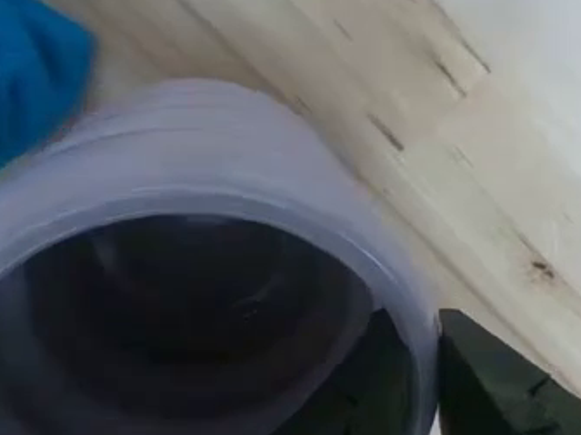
**Question:** Find the distance between the hollow near [172, 319] and the camera.
**Answer:** Roughly 16.3 centimeters

**Question:** Which would the camera see as farther away: pixel [351, 40] or pixel [4, 229]?
**Answer:** Pixel [351, 40]

**Question:** the depth at pixel [316, 357]?
**Answer:** Roughly 14.1 centimeters

**Question:** If I'm looking through this camera, how far away is pixel [536, 276]?
**Answer:** Roughly 20.0 centimeters

**Question:** Tell me how far into the scene pixel [224, 61] sits, measured from the camera.
**Answer:** Roughly 18.1 centimeters

**Question:** Is pixel [484, 26] or is pixel [108, 425] the farther one from the camera?
**Answer:** Pixel [484, 26]

**Question:** How far apart, point to point, are pixel [351, 40] and the hollow near [172, 319]?
**Answer:** Roughly 9.9 centimeters

**Question:** Straight-line distance, pixel [484, 26] to pixel [224, 61]?
**Answer:** Roughly 8.1 centimeters

